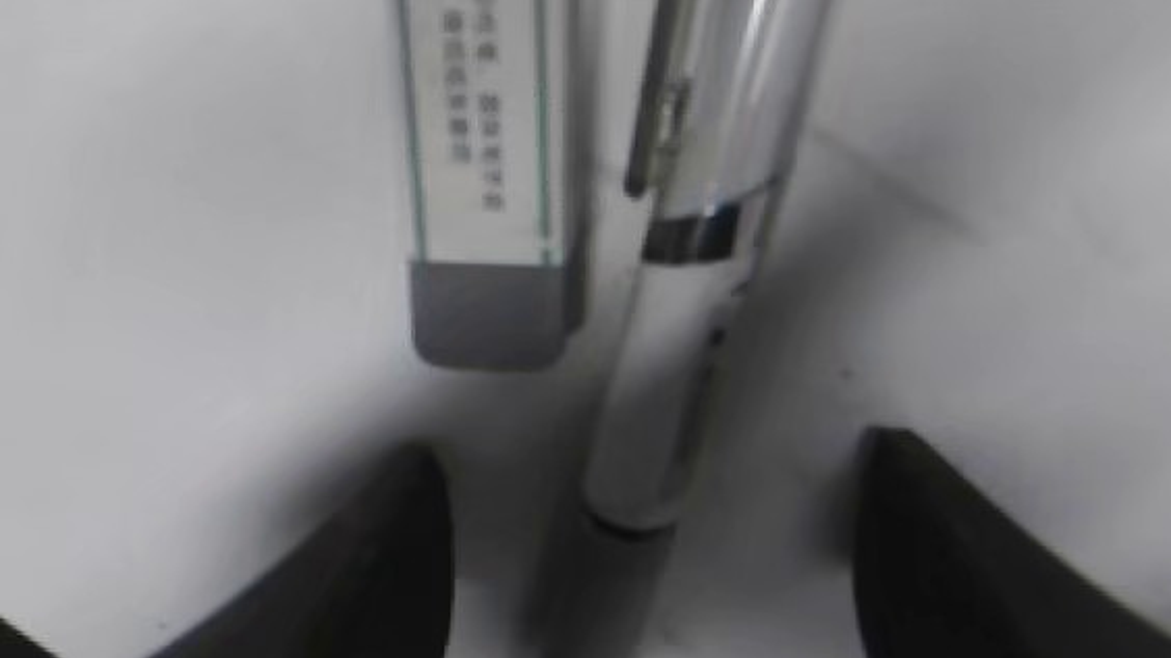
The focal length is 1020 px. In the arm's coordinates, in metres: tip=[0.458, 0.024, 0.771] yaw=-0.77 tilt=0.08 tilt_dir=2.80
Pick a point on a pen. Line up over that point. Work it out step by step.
Pen: at (665, 389)
Where the gripper would land: (657, 522)
Offset right in the image ≈ 0.001 m
Offset up in the image ≈ 0.022 m
Image right, in the arm's axes = (cos(yaw), sin(yaw)) = (cos(-0.77), sin(-0.77)) = (0.718, -0.696)
Image up, in the arm's axes = (-sin(yaw), cos(yaw)) = (0.696, 0.718)
Move = offset right × image right + offset up × image up = 0.001 × (0.718, -0.696) + 0.022 × (0.696, 0.718) = (0.016, 0.015) m
Goal = tip + move = (0.458, 0.024) + (0.016, 0.015) = (0.474, 0.039) m
Distance to move = √(0.016² + 0.015²) = 0.022 m
Lined up already (within 0.02 m)? 0.022 ≥ 0.02, so no
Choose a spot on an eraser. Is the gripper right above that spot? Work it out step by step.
Eraser: at (482, 98)
Where the gripper would land: (657, 522)
Offset right in the image ≈ -0.015 m
Offset up in the image ≈ 0.053 m
Image right, in the arm's axes = (cos(yaw), sin(yaw)) = (cos(-0.77), sin(-0.77)) = (0.718, -0.696)
Image up, in the arm's axes = (-sin(yaw), cos(yaw)) = (0.696, 0.718)
Move = offset right × image right + offset up × image up = -0.015 × (0.718, -0.696) + 0.053 × (0.696, 0.718) = (0.026, 0.048) m
Goal = tip + move = (0.458, 0.024) + (0.026, 0.048) = (0.484, 0.072) m
Distance to move = √(0.026² + 0.048²) = 0.055 m
Lined up (within 0.02 m)? 0.055 ≥ 0.02, so no
